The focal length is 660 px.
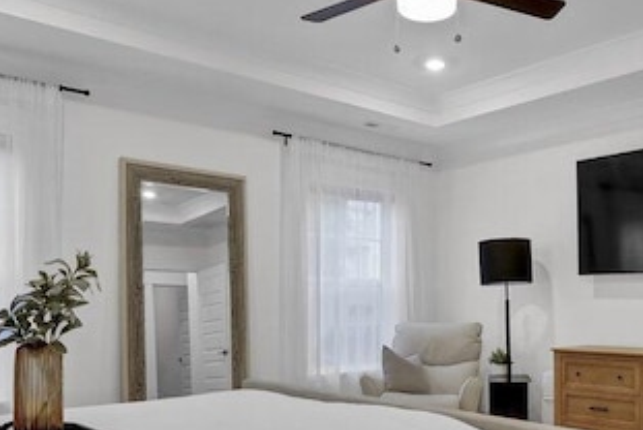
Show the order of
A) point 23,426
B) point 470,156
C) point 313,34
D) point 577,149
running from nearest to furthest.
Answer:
point 23,426
point 313,34
point 577,149
point 470,156

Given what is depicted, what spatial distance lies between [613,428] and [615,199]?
1.57m

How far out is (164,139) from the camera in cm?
451

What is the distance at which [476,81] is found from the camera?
4.61m

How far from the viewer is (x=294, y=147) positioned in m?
4.95

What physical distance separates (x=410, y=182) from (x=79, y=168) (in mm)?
2527

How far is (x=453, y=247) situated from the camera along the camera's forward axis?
5.65 meters

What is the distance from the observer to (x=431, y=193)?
5.79 meters

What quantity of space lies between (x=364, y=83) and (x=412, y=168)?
115cm

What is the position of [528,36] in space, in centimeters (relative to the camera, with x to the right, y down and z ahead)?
(120, -102, 379)

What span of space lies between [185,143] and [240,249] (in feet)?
2.48

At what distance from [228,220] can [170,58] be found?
3.67 ft

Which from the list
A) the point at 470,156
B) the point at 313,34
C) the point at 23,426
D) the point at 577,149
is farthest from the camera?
the point at 470,156

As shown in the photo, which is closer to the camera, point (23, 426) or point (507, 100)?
point (23, 426)

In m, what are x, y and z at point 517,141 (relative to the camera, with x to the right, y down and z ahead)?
(1.57, -0.58, 5.16)

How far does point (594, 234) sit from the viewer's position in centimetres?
440

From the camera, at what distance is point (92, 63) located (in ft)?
13.7

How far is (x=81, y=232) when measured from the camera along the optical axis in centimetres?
413

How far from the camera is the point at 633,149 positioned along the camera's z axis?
431 cm

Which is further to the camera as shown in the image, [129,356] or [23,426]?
[129,356]

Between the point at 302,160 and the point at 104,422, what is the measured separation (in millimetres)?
2916

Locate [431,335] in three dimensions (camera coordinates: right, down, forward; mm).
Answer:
(830, 913, 4855)
